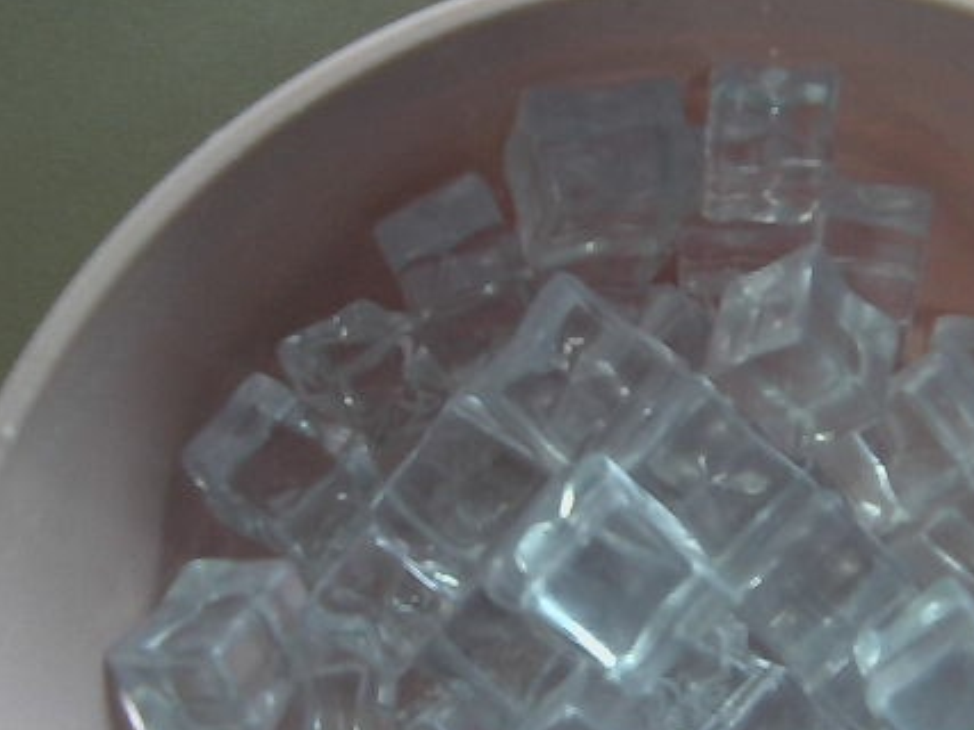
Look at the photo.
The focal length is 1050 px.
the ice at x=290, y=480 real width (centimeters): 3.0
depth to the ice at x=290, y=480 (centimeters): 17.0
